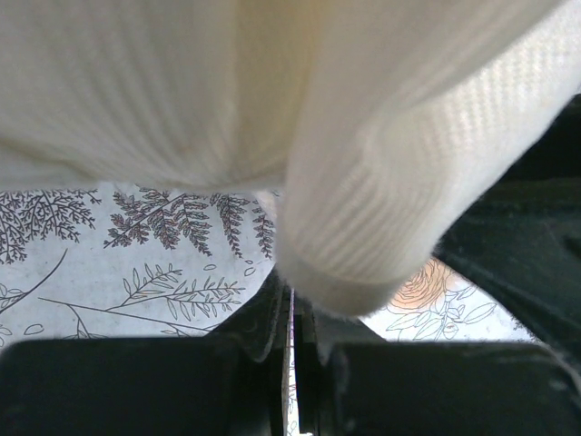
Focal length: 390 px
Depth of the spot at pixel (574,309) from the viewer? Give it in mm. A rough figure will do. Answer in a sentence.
Seen from the camera, the spot at pixel (574,309) lies at a depth of 84mm.

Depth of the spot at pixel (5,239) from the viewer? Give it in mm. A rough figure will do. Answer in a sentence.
Seen from the camera, the spot at pixel (5,239) lies at a depth of 145mm.

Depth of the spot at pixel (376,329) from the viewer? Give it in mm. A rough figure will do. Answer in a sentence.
Seen from the camera, the spot at pixel (376,329) lies at a depth of 190mm.

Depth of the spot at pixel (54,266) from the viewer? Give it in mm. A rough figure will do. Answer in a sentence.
Seen from the camera, the spot at pixel (54,266) lies at a depth of 151mm.

